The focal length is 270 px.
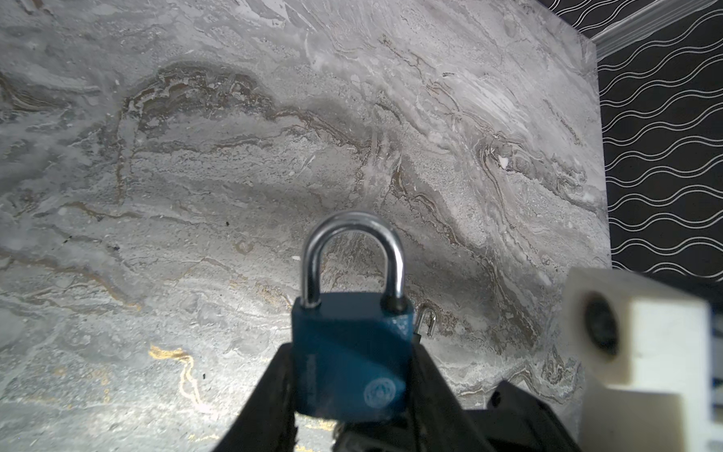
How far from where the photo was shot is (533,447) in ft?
0.384

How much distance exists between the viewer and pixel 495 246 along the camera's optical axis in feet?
1.271

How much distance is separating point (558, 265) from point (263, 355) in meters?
0.451

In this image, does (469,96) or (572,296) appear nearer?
(572,296)

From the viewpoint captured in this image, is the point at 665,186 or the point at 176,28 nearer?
the point at 176,28

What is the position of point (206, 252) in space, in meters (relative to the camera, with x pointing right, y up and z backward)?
(-0.131, -0.020, -0.228)

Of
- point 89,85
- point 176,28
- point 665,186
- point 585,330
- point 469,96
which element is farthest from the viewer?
point 665,186

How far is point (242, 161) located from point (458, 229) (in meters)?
0.268

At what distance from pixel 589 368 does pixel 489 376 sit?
0.991 feet

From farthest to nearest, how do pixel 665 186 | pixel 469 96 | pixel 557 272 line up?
pixel 665 186
pixel 557 272
pixel 469 96

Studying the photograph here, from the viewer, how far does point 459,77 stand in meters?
0.379

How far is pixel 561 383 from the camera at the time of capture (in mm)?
428

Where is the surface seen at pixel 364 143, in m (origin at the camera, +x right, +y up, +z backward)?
(0.003, 0.088, -0.303)

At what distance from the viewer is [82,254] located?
19.2 cm

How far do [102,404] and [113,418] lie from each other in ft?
0.040

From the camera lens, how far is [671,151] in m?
0.499

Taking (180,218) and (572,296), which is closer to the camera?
(572,296)

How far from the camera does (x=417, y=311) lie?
321mm

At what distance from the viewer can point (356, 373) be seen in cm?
8.4

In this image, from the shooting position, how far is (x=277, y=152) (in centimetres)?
25.8

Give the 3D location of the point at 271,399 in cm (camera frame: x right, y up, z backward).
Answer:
(-2.4, -4.2, -7.4)

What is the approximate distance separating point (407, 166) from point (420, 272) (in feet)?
0.393

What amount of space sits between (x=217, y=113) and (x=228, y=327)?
175 millimetres
